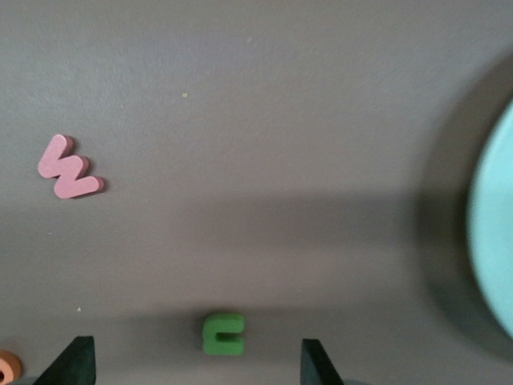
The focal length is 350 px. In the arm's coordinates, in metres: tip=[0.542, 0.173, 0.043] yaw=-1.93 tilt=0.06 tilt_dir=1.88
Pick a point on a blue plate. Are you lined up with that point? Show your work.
Blue plate: at (491, 190)
Spot straight below the gripper: (208, 307)
Gap right in the image ≈ 0.147 m
Gap up in the image ≈ 0.070 m
Image right, in the arm's axes = (cos(yaw), sin(yaw)) = (cos(-1.93), sin(-1.93)) = (-0.352, -0.936)
Image up, in the arm's axes = (-sin(yaw), cos(yaw)) = (0.936, -0.352)
Move = gap right × image right + gap up × image up = 0.147 × (-0.352, -0.936) + 0.070 × (0.936, -0.352) = (0.014, -0.162) m
Goal = tip + move = (0.542, 0.173) + (0.014, -0.162) = (0.556, 0.011) m
Distance to move = √(0.014² + (-0.162)²) = 0.163 m
Lined up (within 0.02 m)? 0.163 ≥ 0.02, so no
